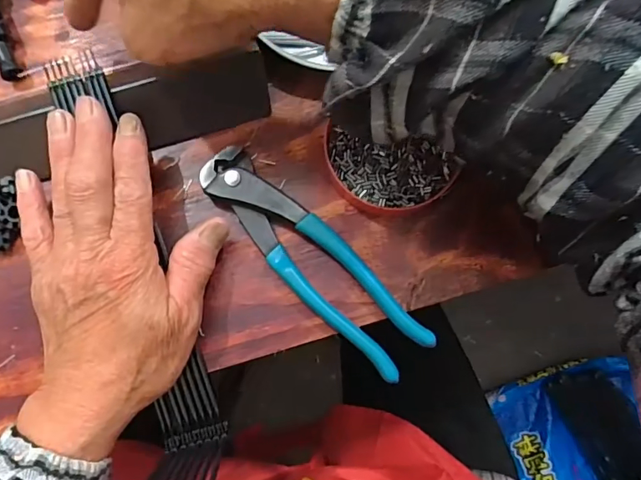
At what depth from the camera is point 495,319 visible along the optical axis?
1008 mm

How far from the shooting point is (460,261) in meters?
0.293

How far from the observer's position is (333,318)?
0.900ft

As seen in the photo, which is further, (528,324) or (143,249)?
(528,324)

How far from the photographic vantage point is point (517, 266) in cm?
29.8

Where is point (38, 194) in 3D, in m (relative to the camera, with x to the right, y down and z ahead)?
(-0.161, -0.026, 0.268)

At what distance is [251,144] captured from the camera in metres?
0.303

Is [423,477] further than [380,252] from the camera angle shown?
Yes

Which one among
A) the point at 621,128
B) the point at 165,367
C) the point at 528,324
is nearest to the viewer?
the point at 621,128

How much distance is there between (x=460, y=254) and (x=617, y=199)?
0.360 feet

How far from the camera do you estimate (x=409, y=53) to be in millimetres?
184

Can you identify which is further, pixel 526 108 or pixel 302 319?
pixel 302 319

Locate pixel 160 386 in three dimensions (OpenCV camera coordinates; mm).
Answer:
(-86, 78, 245)

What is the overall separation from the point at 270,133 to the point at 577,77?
17.3 centimetres

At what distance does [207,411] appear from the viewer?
0.891 feet

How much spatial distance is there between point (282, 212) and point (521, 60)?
0.466 ft

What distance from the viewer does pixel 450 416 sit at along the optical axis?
0.487 meters

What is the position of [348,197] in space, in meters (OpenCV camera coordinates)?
(0.016, -0.024, 0.295)

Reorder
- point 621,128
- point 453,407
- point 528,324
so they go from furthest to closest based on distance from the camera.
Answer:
point 528,324, point 453,407, point 621,128

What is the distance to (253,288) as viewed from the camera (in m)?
0.287

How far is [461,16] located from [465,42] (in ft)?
0.037

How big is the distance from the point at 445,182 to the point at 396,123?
0.272 ft

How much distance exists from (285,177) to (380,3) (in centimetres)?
13.1
